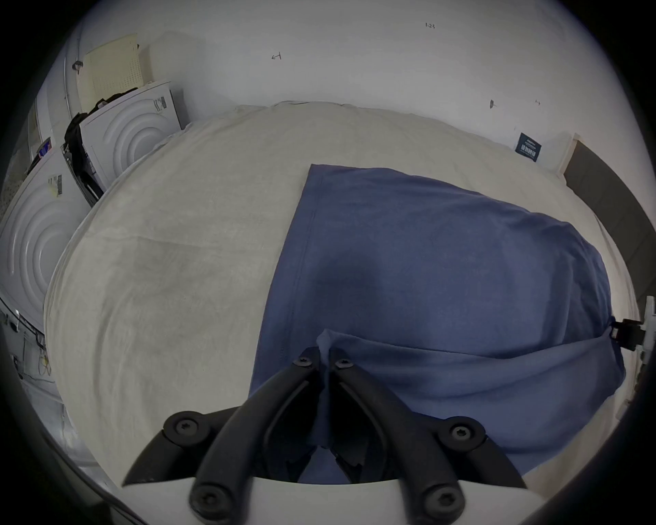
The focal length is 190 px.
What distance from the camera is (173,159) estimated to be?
32.5cm

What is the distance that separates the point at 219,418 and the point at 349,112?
706 mm

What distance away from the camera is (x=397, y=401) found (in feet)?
0.190

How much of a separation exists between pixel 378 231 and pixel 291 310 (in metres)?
0.098

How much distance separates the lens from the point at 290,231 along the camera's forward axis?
0.165 meters

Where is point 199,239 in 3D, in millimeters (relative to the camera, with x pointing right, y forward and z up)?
(-128, 164, 23)

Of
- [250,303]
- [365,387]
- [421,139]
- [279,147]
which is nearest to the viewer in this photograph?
[365,387]

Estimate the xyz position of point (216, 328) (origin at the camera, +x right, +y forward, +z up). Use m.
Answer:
(-0.078, 0.116, -0.045)

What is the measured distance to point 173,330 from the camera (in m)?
0.112

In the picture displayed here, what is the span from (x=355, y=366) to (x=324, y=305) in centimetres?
5.0

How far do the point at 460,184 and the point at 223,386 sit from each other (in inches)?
13.65

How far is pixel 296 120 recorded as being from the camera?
0.415 meters

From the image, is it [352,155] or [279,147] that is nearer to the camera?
[352,155]

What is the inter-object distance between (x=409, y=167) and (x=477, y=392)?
0.275 meters

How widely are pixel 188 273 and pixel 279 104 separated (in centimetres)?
85.9

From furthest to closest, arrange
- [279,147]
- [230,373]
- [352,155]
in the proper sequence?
[279,147] > [352,155] > [230,373]

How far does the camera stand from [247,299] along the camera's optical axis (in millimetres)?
129

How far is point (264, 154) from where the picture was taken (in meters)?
0.269

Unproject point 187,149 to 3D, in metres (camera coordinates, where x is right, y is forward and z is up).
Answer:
(-0.360, 0.354, 0.291)

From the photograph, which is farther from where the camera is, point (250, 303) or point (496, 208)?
point (496, 208)

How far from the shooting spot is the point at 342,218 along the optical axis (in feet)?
0.565

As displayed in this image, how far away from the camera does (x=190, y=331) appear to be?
0.113 meters

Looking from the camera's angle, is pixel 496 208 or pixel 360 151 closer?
pixel 496 208
